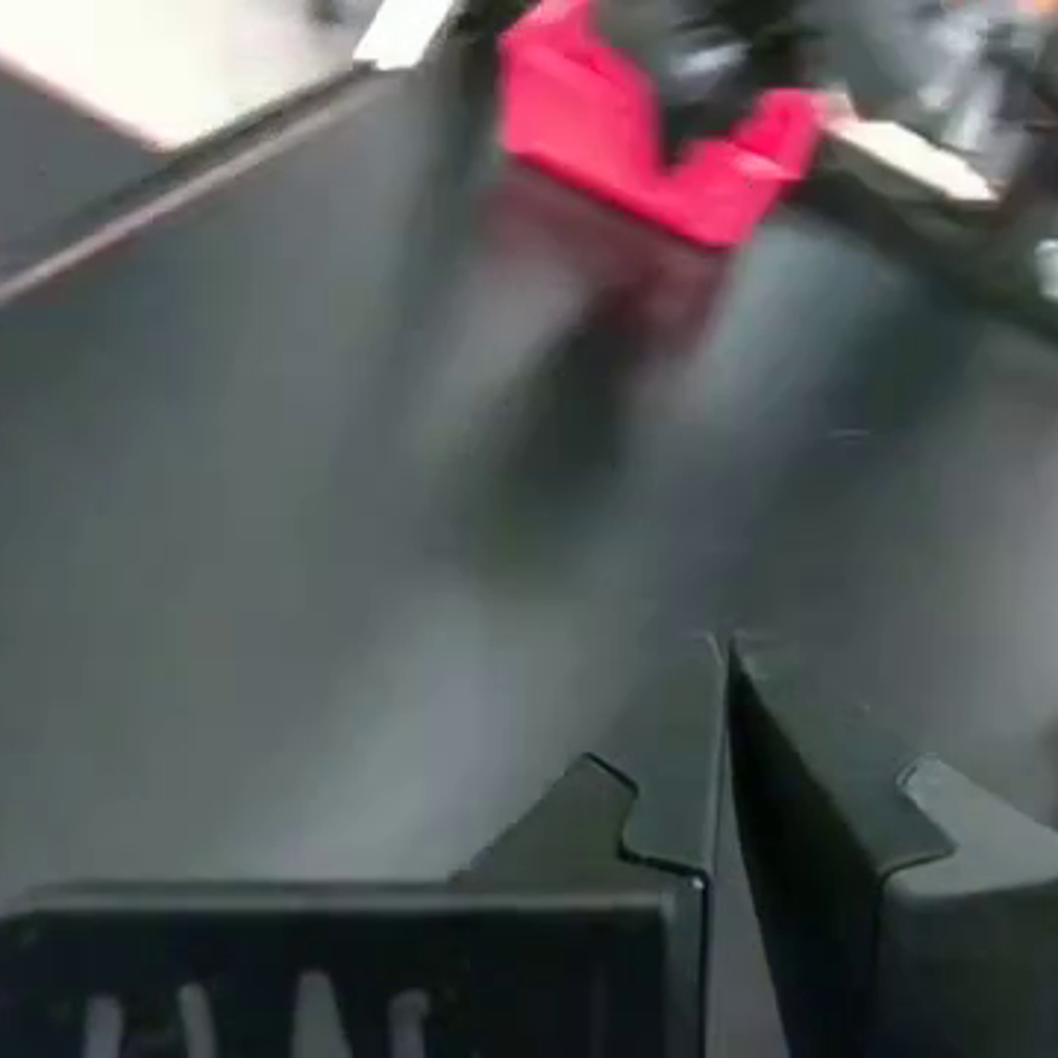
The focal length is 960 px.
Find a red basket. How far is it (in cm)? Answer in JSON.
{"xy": [577, 98], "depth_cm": 47.2}
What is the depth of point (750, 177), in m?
0.478
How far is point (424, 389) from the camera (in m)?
0.371
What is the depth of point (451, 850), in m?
0.259
